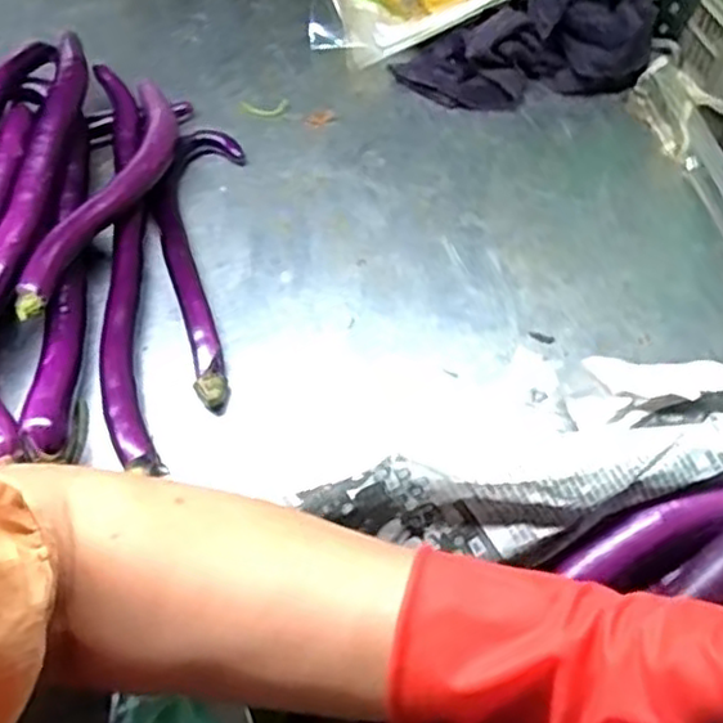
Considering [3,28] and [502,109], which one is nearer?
[502,109]

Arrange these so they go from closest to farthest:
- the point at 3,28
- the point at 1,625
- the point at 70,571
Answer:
the point at 1,625 < the point at 70,571 < the point at 3,28

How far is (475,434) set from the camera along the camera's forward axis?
0.571 meters

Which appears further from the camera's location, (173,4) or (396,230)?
(173,4)

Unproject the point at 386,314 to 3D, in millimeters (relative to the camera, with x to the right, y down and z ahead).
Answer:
(18, -35, 619)

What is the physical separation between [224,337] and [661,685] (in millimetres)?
410

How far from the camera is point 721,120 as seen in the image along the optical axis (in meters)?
0.965

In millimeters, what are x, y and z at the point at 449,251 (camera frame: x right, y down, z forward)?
(67, -85, 641)

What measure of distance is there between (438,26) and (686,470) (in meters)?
0.485

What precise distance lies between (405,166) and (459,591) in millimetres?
459

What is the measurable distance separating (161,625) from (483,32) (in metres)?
0.593

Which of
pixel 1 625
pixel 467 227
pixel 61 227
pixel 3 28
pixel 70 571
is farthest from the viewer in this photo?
pixel 3 28

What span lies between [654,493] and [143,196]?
419 millimetres

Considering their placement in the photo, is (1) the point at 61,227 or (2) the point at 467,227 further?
(2) the point at 467,227

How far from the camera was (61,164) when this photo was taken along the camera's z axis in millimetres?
626

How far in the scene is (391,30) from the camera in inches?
29.73

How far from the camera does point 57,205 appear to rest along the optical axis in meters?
0.600

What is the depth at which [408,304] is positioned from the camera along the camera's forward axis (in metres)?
0.620

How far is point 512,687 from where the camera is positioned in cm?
29.1

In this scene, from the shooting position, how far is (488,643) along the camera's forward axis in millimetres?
296

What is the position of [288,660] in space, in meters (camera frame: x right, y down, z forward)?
(-0.026, 0.105, 0.304)

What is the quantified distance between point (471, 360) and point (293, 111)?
0.293 m

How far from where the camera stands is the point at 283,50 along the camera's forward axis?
78.0 centimetres
